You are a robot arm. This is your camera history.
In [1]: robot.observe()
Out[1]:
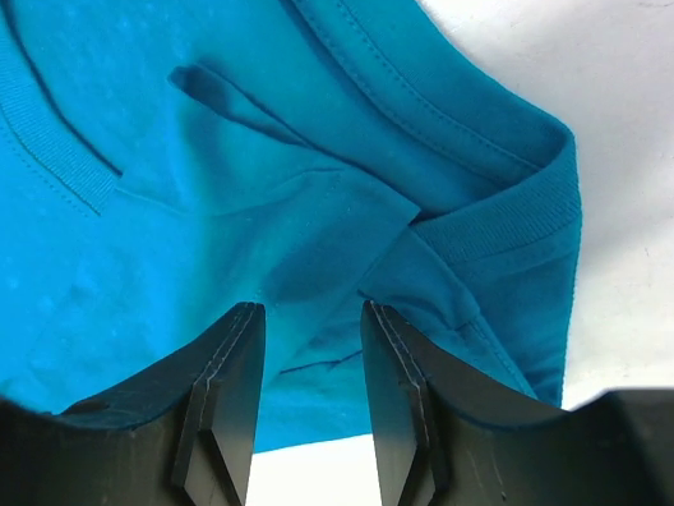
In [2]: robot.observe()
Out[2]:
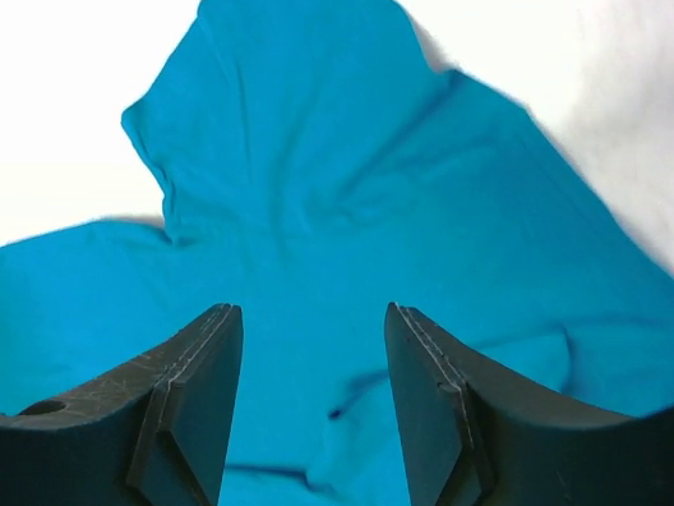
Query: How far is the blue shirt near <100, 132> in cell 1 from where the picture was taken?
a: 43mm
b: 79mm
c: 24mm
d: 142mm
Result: d
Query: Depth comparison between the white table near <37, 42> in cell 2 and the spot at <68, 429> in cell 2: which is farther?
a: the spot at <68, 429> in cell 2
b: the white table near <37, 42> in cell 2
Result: b
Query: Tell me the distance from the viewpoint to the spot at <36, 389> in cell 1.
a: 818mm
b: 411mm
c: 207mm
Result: c
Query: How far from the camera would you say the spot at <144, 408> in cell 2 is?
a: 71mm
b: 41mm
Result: a
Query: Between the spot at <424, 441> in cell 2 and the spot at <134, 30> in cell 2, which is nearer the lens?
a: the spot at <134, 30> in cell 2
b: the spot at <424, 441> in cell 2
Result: b
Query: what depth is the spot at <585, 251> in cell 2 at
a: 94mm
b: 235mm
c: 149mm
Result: b
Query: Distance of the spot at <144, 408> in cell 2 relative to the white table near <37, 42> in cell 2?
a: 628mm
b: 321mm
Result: b
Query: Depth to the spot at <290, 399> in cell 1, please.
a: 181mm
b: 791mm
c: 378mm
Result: a
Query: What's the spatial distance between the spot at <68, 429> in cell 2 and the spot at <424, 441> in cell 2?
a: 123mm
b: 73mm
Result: b
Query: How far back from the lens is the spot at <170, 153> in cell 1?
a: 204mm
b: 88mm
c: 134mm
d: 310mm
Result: c
